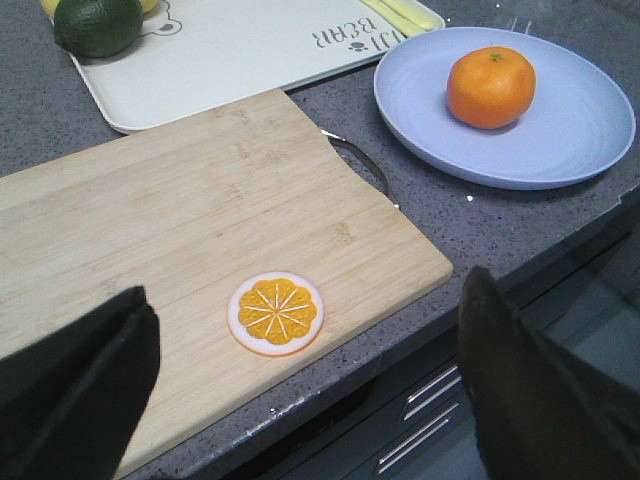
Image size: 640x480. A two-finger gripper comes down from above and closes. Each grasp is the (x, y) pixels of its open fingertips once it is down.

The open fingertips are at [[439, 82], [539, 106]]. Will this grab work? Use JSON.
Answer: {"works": true}

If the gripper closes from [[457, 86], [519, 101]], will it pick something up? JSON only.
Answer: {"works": false, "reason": "too_narrow"}

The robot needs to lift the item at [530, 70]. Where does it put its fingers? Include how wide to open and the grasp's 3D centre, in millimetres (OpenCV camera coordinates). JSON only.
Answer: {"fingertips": [[438, 79], [540, 107]], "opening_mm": 90, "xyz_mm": [147, -109, 433]}

